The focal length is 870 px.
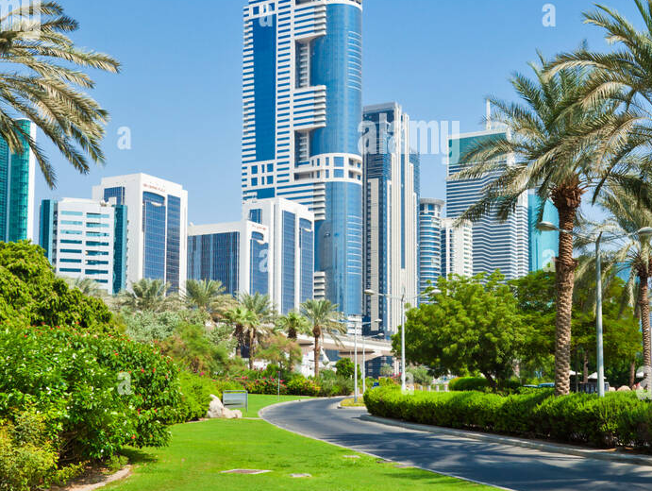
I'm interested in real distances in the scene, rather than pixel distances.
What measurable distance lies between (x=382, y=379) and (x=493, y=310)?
19.8m

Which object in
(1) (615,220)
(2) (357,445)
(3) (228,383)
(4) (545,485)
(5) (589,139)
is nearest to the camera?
(4) (545,485)

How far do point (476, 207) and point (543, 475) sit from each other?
13.8 m

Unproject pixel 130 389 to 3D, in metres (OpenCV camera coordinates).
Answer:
(-3.55, 2.62, 16.74)

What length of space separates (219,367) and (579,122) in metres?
44.7

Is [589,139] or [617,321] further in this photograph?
[617,321]

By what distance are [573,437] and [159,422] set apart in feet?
39.4

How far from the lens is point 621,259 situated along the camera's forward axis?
43463 mm

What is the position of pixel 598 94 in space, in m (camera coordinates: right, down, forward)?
(6.76, -3.72, 20.99)

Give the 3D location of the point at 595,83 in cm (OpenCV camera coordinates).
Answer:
(681, -408, 2135)

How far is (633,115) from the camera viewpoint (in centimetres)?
2141

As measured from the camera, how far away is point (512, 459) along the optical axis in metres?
21.3

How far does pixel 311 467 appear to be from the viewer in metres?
18.5

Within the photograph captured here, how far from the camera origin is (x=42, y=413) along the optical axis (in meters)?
13.5

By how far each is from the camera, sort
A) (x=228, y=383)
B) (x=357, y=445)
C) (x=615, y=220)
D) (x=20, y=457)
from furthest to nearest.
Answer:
(x=228, y=383)
(x=615, y=220)
(x=357, y=445)
(x=20, y=457)

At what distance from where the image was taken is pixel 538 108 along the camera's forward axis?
28771mm

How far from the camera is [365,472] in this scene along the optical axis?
697 inches

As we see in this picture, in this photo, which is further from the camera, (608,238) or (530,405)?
(608,238)

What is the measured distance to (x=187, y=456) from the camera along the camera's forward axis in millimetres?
20233

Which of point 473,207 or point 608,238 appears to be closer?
point 473,207

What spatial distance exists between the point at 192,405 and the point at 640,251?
75.4ft

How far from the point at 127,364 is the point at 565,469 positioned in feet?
30.8

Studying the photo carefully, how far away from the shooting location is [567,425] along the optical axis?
972 inches
